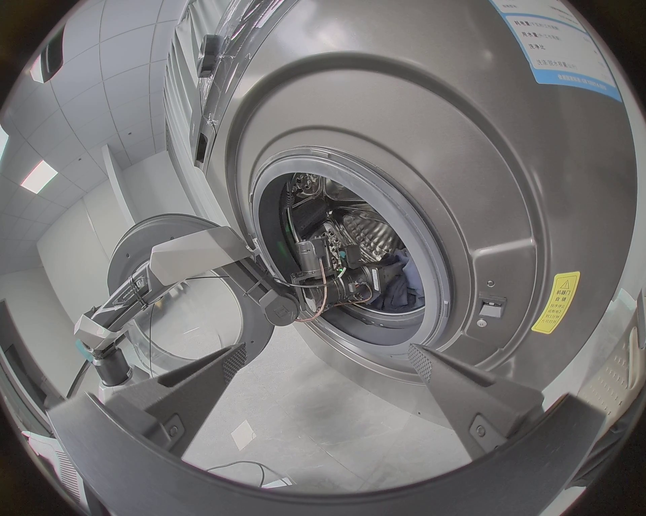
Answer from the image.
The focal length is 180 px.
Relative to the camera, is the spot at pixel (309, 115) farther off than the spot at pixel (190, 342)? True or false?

False

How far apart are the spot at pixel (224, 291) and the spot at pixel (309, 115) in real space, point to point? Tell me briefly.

approx 367 millimetres

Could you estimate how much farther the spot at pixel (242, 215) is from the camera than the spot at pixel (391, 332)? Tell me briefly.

About 73 millimetres.

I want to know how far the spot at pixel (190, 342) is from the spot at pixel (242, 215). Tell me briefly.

My estimate is 355 millimetres.

